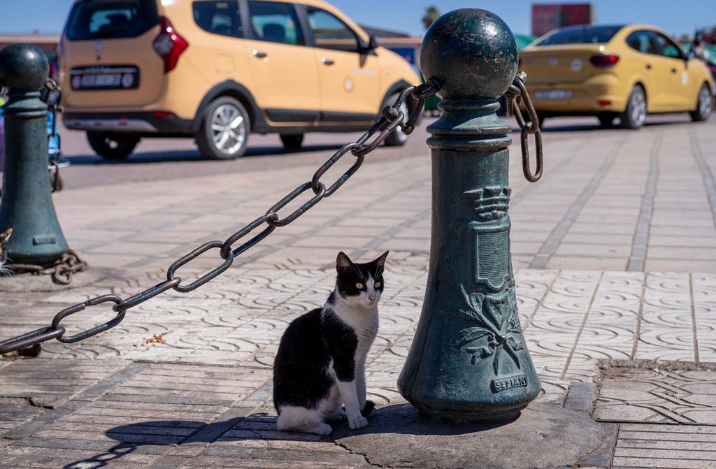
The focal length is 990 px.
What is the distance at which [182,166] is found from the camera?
12719 millimetres

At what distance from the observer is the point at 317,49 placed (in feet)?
46.2

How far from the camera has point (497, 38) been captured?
3156 mm

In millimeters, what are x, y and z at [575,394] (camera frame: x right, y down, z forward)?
(815, 601, 3705)

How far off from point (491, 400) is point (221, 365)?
146 cm

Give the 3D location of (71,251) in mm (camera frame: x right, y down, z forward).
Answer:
(-1770, 108, 6105)

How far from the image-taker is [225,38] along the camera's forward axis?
12867 millimetres

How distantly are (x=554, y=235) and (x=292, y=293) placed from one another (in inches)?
101

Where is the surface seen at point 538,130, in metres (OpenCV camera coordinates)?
(0.62, -0.36, 3.41)

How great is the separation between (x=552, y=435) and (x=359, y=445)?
2.07 feet

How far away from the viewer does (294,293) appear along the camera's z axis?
5.57 meters

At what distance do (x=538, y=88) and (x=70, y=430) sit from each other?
14.3 metres

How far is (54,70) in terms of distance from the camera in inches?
1055

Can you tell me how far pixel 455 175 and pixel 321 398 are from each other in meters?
0.88

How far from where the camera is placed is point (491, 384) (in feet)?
10.6

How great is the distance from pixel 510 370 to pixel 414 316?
1765 mm

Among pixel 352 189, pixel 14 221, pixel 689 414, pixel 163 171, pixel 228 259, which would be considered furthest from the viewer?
pixel 163 171

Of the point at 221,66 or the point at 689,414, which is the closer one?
the point at 689,414

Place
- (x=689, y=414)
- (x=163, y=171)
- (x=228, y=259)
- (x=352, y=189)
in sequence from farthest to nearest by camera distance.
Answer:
1. (x=163, y=171)
2. (x=352, y=189)
3. (x=689, y=414)
4. (x=228, y=259)

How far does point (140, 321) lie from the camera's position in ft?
16.6

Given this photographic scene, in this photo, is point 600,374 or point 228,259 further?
point 600,374

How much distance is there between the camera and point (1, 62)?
5.73 metres

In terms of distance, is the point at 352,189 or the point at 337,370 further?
the point at 352,189
